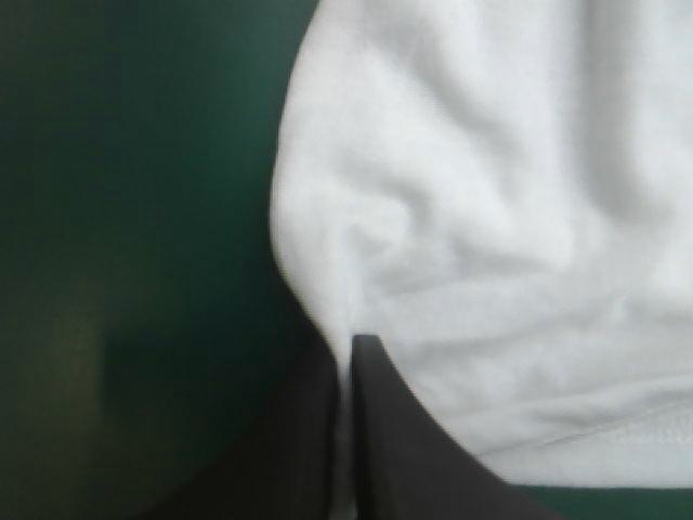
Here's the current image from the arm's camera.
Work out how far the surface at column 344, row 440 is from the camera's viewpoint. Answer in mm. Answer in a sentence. In camera coordinates, the surface at column 344, row 440 has a depth of 109 mm.
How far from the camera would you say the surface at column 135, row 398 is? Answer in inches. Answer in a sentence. Looking through the camera, the surface at column 135, row 398 is about 4.9 in away.
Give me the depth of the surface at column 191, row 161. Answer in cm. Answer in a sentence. In this image, the depth of the surface at column 191, row 161 is roughly 12.3 cm.
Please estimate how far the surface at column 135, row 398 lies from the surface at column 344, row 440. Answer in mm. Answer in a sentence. The real-world distance between the surface at column 135, row 398 and the surface at column 344, row 440 is approximately 50 mm.
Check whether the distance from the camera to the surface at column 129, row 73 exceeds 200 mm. No.
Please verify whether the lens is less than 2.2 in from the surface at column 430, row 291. No.
